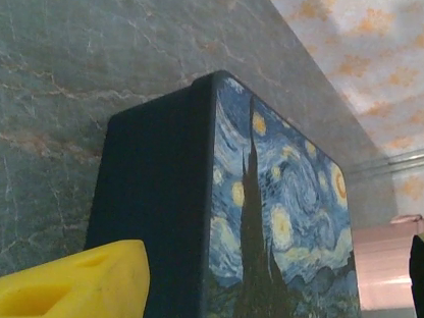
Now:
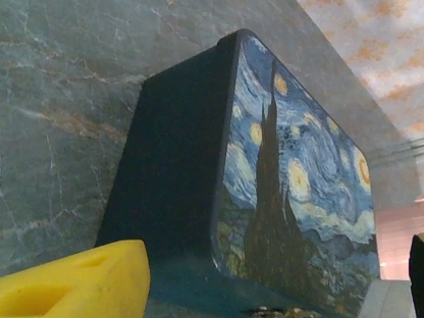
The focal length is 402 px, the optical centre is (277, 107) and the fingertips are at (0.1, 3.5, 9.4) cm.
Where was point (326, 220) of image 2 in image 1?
[309, 258]
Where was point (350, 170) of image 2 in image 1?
[328, 192]
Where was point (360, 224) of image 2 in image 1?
[339, 246]
